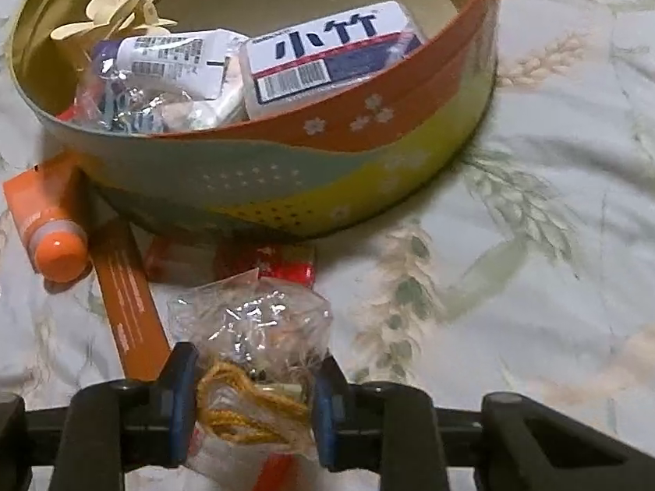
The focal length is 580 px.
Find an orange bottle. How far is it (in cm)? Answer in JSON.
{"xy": [46, 196], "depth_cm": 30.6}
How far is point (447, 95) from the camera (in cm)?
23.0
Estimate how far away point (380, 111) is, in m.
0.214
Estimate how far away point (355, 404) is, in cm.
9.4
